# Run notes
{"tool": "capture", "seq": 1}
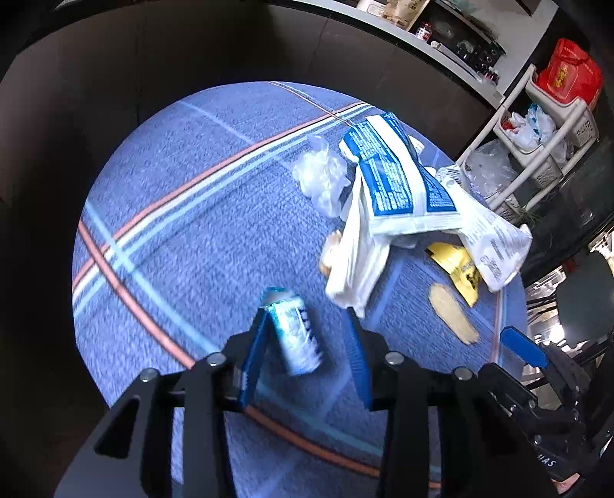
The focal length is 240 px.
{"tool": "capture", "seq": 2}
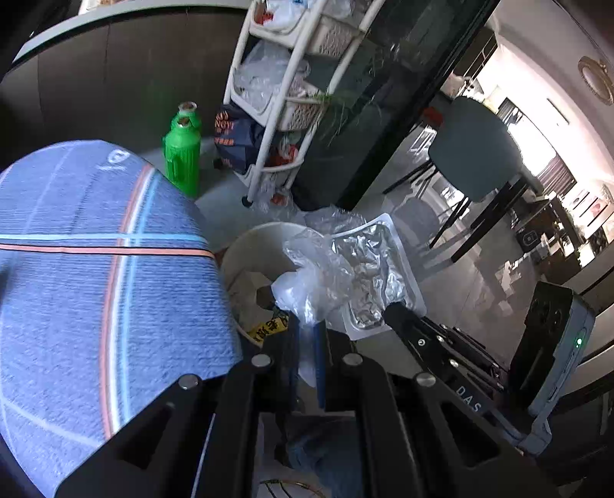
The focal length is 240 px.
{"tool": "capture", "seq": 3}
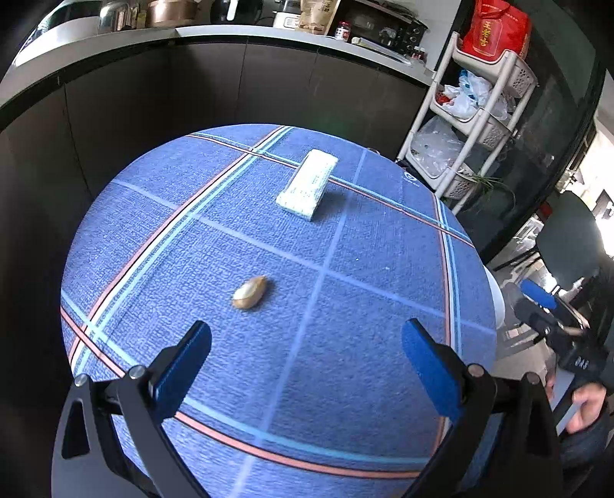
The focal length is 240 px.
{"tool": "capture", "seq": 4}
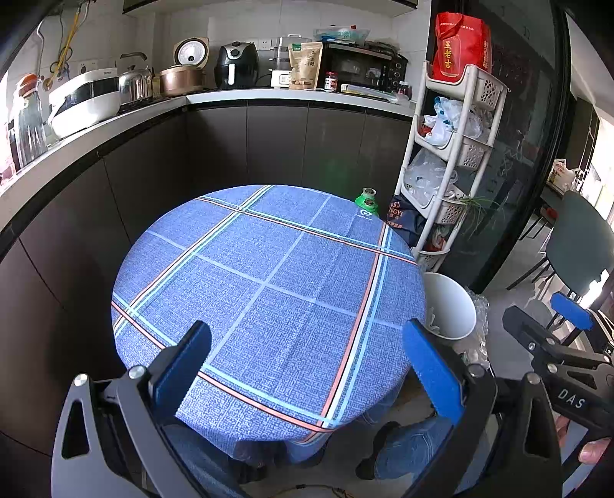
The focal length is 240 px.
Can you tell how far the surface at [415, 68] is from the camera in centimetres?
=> About 93.1 cm
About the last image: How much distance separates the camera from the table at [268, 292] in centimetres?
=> About 34.1 cm
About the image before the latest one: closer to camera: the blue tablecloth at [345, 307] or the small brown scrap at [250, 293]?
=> The small brown scrap
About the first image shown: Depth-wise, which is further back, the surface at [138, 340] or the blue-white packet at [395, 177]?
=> The blue-white packet at [395, 177]
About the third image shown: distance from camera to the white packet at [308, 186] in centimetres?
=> About 24.0 cm
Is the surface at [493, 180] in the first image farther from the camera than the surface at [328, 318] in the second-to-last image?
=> Yes
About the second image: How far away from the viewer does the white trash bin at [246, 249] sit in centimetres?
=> About 33.6 cm
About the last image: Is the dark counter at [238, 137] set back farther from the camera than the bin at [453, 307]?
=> Yes
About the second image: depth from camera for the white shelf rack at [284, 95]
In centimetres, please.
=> About 54.7 cm
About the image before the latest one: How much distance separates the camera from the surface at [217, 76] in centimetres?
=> About 71.8 cm
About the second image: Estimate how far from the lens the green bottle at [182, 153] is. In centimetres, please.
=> About 63.5 cm
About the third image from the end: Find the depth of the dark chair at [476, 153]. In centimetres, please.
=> About 86.0 cm
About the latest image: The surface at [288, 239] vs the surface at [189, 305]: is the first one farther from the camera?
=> Yes
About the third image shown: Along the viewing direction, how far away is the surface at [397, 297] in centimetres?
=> About 22.3 cm
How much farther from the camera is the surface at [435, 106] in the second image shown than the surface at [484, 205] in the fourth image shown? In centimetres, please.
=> 29.4 cm
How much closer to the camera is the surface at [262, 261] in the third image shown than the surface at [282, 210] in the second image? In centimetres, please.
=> 71.6 cm
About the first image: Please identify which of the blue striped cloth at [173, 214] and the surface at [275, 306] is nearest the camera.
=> The surface at [275, 306]
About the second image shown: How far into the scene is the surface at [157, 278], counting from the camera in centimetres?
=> About 15.1 cm
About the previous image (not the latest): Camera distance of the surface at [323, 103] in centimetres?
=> About 91.6 cm
